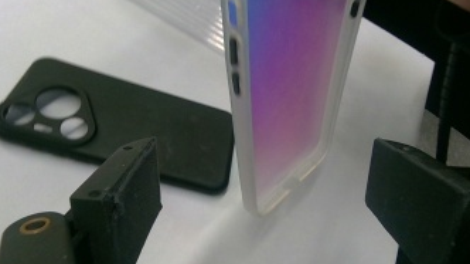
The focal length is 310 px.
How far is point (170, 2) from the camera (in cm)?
33.1
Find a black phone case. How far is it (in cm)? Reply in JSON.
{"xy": [129, 112], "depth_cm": 23.2}
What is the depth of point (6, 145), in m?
0.202
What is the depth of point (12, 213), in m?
0.182
